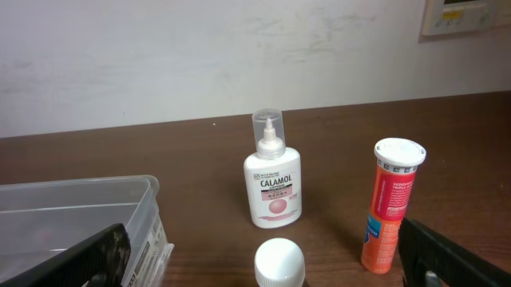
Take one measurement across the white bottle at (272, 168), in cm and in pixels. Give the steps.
Physical span ≈ 6.1 cm
Edge pixels: (244, 170), (299, 167)
Apparent span = √((299 − 244)² + (170 − 167)²) = 55 px
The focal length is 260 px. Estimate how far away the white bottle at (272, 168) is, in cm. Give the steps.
Distance from the camera = focal length × physical span / apparent span = 260 × 6.1 / 55 = 28.8 cm
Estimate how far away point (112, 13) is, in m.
0.53
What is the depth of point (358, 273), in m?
0.26
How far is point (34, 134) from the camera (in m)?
0.66
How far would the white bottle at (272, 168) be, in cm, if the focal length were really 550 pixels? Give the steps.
Distance from the camera = focal length × physical span / apparent span = 550 × 6.1 / 55 = 61.0 cm
